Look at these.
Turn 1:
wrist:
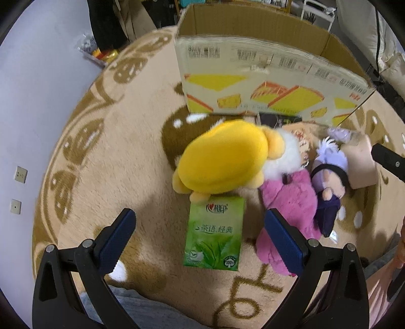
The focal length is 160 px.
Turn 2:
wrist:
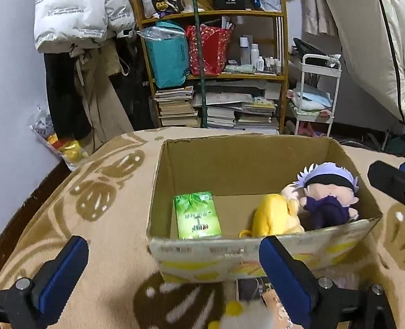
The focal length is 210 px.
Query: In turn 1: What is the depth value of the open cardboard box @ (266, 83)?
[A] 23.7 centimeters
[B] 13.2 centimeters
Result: [B] 13.2 centimeters
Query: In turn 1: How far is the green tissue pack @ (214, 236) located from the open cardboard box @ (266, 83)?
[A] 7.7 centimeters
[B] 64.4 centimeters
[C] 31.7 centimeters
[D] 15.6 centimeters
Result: [D] 15.6 centimeters
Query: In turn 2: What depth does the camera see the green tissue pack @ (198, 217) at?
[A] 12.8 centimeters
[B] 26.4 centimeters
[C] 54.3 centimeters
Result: [B] 26.4 centimeters
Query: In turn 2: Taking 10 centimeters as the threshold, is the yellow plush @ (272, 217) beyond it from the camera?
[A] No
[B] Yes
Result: [B] Yes
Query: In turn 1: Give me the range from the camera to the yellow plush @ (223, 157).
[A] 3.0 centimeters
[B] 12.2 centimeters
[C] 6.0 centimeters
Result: [B] 12.2 centimeters
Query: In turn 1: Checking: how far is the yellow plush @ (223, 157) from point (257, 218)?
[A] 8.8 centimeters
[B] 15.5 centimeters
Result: [A] 8.8 centimeters
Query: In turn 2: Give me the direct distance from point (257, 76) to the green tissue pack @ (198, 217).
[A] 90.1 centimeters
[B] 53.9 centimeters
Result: [A] 90.1 centimeters
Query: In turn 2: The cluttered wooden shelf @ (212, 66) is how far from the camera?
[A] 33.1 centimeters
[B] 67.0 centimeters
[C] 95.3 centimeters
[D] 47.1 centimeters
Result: [C] 95.3 centimeters
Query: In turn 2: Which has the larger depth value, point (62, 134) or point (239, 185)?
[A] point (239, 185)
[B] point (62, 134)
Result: [B] point (62, 134)
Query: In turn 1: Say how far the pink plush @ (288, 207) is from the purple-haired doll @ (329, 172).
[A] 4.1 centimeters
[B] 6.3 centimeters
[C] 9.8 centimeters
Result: [B] 6.3 centimeters
